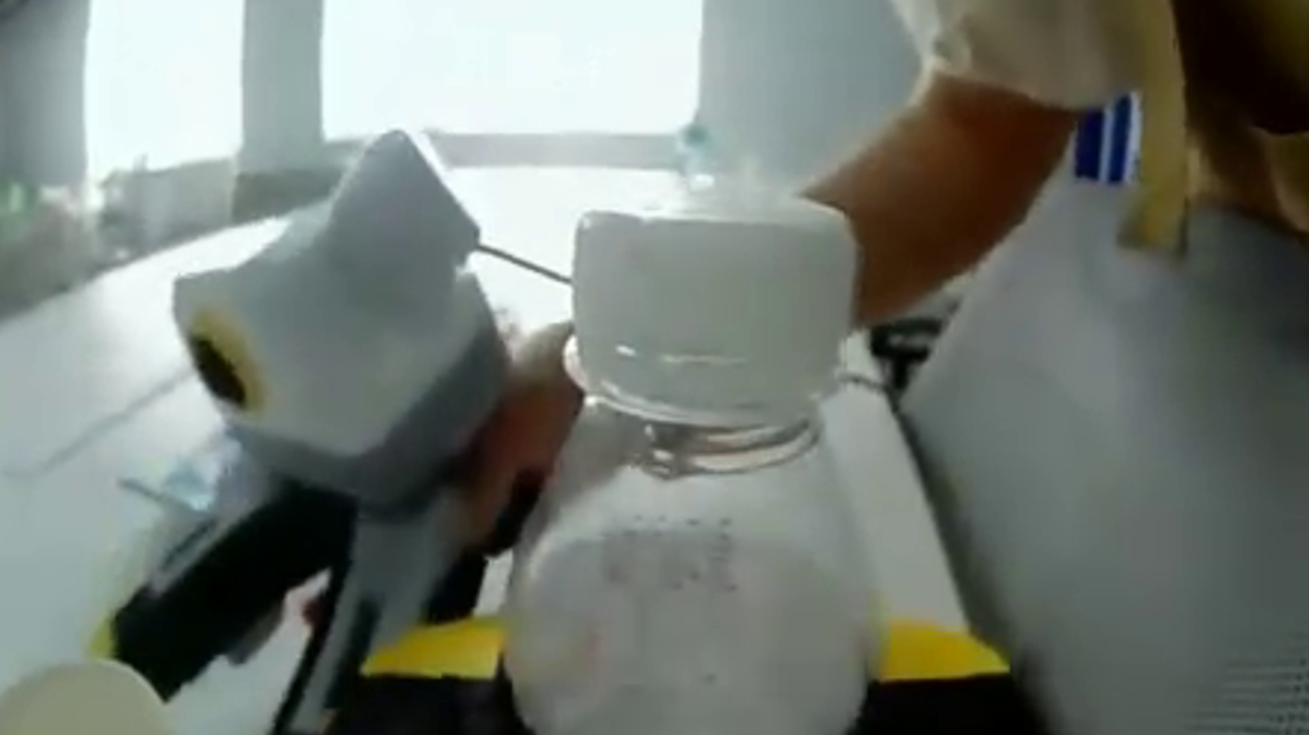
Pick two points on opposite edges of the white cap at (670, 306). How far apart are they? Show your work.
Real size ~ 3.4 cm
Edge pixels: (571, 303), (849, 314)
Apparent size = sqrt((849 - 571)**2 + (314 - 303)**2) = 278 px
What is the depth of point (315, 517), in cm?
15.1
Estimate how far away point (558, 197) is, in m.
1.360
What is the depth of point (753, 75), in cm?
222.1
